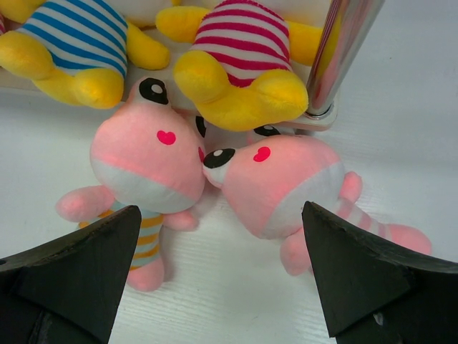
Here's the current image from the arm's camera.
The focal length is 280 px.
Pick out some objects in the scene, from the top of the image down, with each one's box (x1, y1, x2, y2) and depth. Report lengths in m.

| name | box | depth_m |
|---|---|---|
| yellow plush toy | [0, 0, 180, 109] | 0.218 |
| yellow plush toy | [156, 0, 322, 131] | 0.197 |
| pink plush toy | [56, 77, 205, 291] | 0.222 |
| pink plush toy | [203, 131, 431, 275] | 0.219 |

